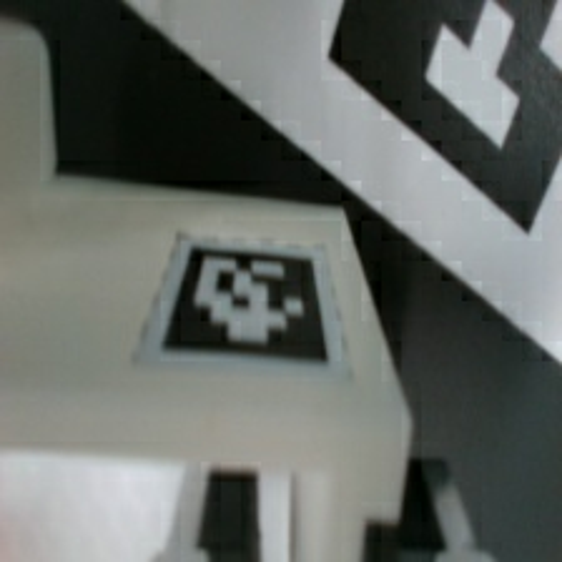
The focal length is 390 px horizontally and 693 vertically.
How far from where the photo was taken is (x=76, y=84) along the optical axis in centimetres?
7.7

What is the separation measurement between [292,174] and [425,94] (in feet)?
0.091

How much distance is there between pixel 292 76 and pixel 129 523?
7.2cm

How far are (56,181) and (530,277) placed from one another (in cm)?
10.1

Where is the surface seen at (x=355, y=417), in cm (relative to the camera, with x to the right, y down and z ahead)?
(0.8, 0.9, 4.3)

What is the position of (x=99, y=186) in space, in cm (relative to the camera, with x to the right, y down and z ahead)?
(-3.7, -1.0, 7.8)

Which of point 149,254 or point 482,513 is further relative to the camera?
point 482,513

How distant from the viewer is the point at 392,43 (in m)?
0.077

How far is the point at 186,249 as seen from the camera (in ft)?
0.212

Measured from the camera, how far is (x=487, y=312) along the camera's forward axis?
0.090 meters

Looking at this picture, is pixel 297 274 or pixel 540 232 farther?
pixel 540 232

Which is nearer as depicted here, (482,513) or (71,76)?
(71,76)

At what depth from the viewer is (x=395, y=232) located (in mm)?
85

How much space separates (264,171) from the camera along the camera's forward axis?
0.082 metres

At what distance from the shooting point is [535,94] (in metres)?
0.080

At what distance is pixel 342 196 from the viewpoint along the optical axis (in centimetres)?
8.3

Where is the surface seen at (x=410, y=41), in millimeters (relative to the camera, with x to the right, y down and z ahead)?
(24, -26, 77)

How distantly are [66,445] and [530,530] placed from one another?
111mm

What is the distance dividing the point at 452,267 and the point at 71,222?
0.076 meters

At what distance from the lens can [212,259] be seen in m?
0.063

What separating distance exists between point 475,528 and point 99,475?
0.095 m
